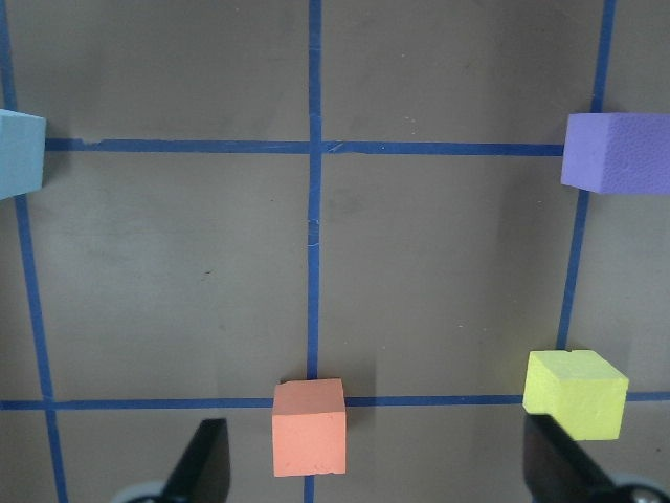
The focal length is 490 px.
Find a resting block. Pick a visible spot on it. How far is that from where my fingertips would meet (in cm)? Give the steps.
Where the fingertips would meet: at (373, 428), depth ~ 16.0 cm
Resting block: at (308, 409), depth ~ 40.9 cm
Ahead = object depth - fingertip depth = 40.9 - 16.0 = 24.9 cm
Right of the fingertips ~ -3.6 cm
Down from the fingertips ~ 7.3 cm
Distance = sqrt(ahead**2 + right**2 + down**2) = sqrt(24.9**2 + (-3.6)**2 + 7.3**2) = 26.2 cm
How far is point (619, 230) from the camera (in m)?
0.439
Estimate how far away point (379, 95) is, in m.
0.400
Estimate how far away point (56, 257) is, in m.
0.420
